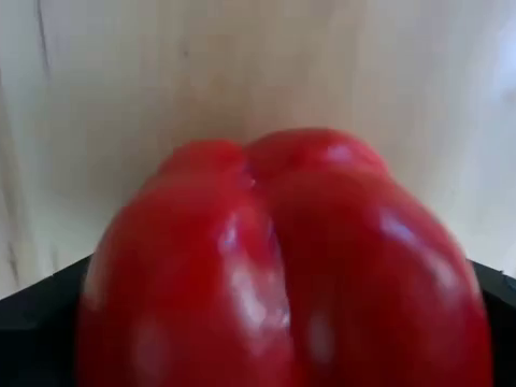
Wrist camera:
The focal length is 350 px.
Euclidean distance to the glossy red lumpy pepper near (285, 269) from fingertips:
44 mm.
